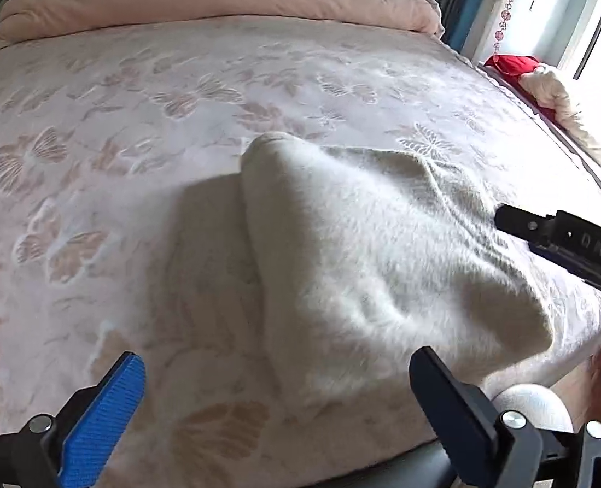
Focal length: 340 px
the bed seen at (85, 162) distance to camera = 32 cm
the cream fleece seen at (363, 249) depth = 25 cm
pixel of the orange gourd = Not found
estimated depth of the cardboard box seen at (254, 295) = Not found
